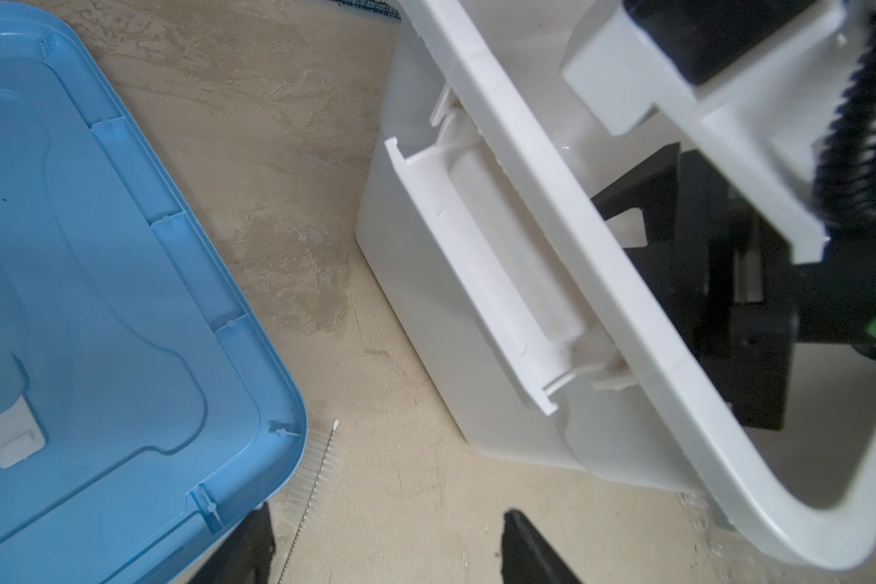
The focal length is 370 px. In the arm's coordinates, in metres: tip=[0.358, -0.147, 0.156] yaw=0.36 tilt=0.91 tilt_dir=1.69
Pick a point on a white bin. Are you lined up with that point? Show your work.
White bin: at (575, 346)
Where the gripper would land if lowered straight down: (310, 510)
Gap right in the picture: about 0.064 m
Gap up in the picture: about 0.051 m
Picture right, in the arm's axes = (cos(yaw), sin(yaw)) = (cos(0.36), sin(0.36)) = (0.936, 0.352)
Picture up, in the arm's axes = (-sin(yaw), cos(yaw)) = (-0.352, 0.936)
Move = gap right * picture right + gap up * picture up = 0.064 * (0.936, 0.352) + 0.051 * (-0.352, 0.936) = (0.042, 0.070) m
Target = tip + move = (0.358, -0.147) + (0.042, 0.070) = (0.400, -0.077) m
Distance to move = sqrt(0.042^2 + 0.070^2) = 0.082 m
Lined up (within 0.02 m)? 0.082 >= 0.02, so no
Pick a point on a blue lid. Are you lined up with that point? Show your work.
Blue lid: at (92, 422)
Where the gripper would land if lowered straight down: (310, 510)
Gap right in the picture: about -0.115 m
Gap up in the picture: about 0.041 m
Picture right, in the arm's axes = (cos(yaw), sin(yaw)) = (cos(0.36), sin(0.36)) = (0.936, 0.352)
Picture up, in the arm's axes = (-sin(yaw), cos(yaw)) = (-0.352, 0.936)
Move = gap right * picture right + gap up * picture up = -0.115 * (0.936, 0.352) + 0.041 * (-0.352, 0.936) = (-0.122, -0.002) m
Target = tip + move = (0.358, -0.147) + (-0.122, -0.002) = (0.236, -0.149) m
Distance to move = sqrt((-0.122)^2 + (-0.002)^2) = 0.122 m
Lined up (within 0.02 m)? 0.122 >= 0.02, so no
